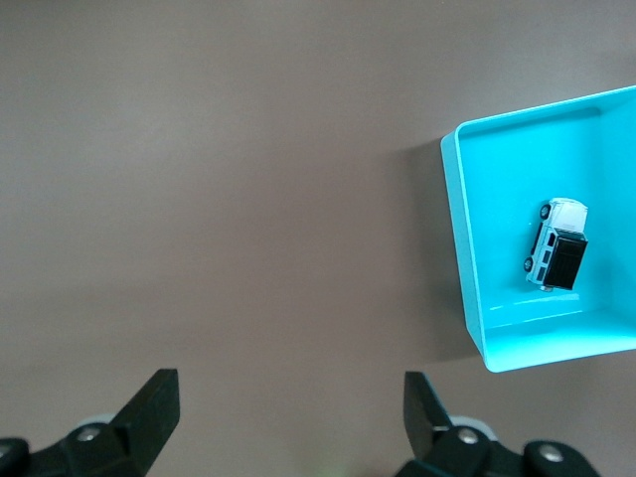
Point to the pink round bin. No pink round bin visible.
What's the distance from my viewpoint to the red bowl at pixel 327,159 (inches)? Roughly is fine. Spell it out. Not in frame.
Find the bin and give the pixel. 464,254
